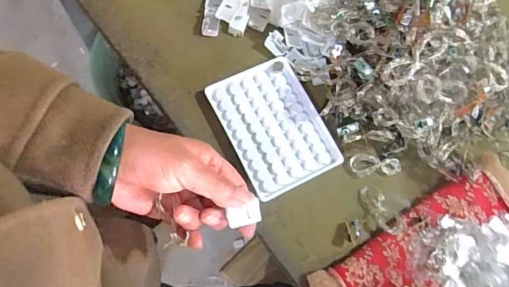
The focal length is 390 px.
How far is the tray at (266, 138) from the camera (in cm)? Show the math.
Endpoints: (245, 70), (303, 182)
Physical span ≈ 12.8 cm
Span in the image = √((303 - 245)² + (182 - 70)²) = 126 px
Depth = focal length × physical span / span in the image = 390 × 12.8 / 126 = 39.6 cm
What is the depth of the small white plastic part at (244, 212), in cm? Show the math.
Endpoints: (226, 218), (260, 208)
Physical span ≈ 2.8 cm
Span in the image = √((260 - 226)² + (218 - 208)²) = 35 px
Depth = focal length × physical span / span in the image = 390 × 2.8 / 35 = 31.2 cm
